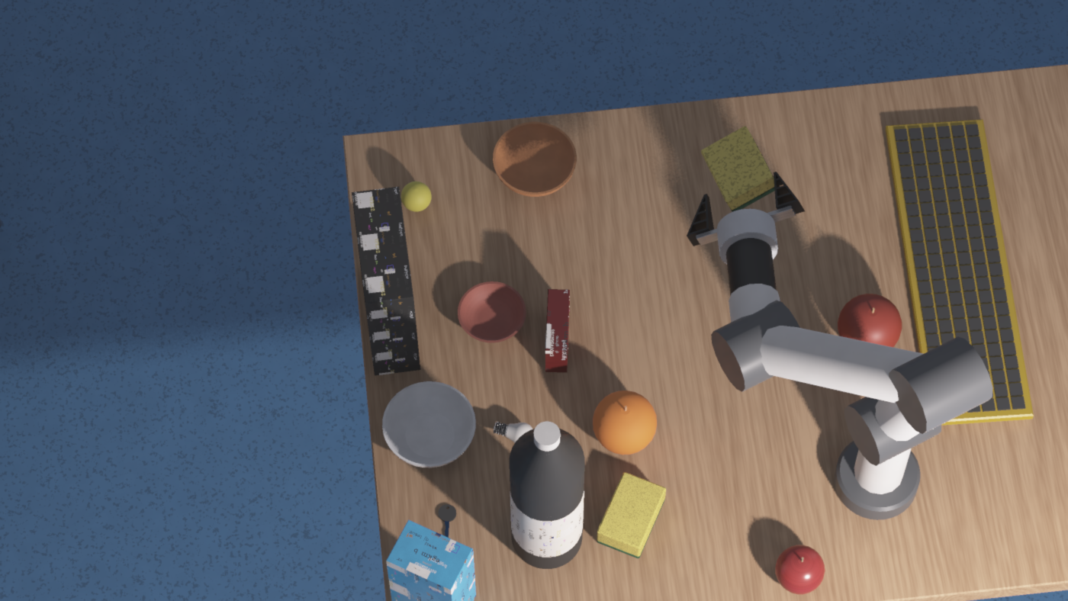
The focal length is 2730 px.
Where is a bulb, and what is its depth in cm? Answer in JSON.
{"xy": [511, 429], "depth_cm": 341.3}
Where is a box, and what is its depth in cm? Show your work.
Position in the image: (430, 567)
Edge pixels: (387, 560), (473, 560)
Size in the image = 473 - 387 = 86 px
Real size ≈ 10.1 cm
Depth = focal length * real size / size in the image = 2730 * 10.1 / 86 = 320.6 cm
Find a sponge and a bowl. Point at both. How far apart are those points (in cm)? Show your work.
Sponge: pixel (631, 515), depth ≈ 334.9 cm
Bowl: pixel (429, 424), depth ≈ 344.0 cm
Difference in the image plane ≈ 27.4 cm
Depth difference = 344.0 - 334.9 = 9.1 cm
Total distance = sqrt(difference in the image plane^2 + depth difference^2) = sqrt(27.4^2 + 9.1^2) = 28.9 cm
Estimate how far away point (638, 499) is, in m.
3.36
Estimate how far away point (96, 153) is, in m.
4.64
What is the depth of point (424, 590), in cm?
322.3
